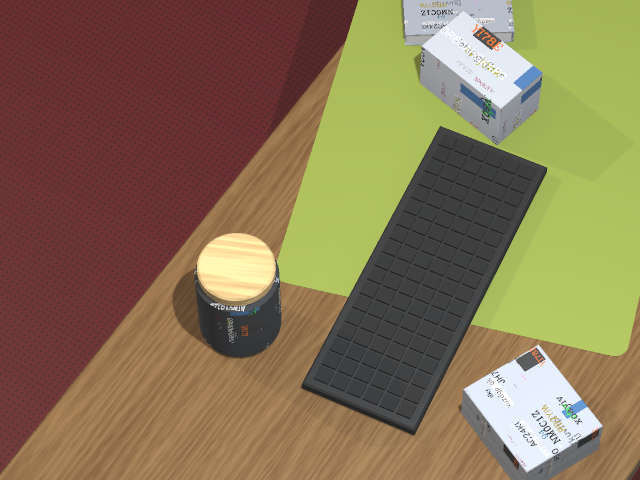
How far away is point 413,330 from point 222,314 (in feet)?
0.705

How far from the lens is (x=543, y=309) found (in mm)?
2575

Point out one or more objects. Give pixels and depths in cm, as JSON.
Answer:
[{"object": "keyboard", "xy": [425, 280], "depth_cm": 257.5}, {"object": "jar", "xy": [238, 294], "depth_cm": 244.6}]

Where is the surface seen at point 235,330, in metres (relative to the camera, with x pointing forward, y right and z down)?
(2.492, -0.088, 0.094)

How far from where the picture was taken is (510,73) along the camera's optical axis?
2.641 m

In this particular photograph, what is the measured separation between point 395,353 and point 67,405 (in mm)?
350

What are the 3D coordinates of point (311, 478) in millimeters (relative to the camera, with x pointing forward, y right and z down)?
(2476, -9, 247)

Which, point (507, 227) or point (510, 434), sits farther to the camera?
point (507, 227)

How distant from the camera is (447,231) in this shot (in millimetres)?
2609

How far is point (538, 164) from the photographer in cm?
265.3

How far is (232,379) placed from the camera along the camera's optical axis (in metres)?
2.535

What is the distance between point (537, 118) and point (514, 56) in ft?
0.285

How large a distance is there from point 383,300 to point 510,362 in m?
0.166

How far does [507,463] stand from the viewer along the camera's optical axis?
2.458 meters

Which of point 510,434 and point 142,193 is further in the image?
point 142,193

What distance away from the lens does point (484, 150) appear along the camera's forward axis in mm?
2659

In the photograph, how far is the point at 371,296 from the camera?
256.5cm

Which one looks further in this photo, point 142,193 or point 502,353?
point 142,193
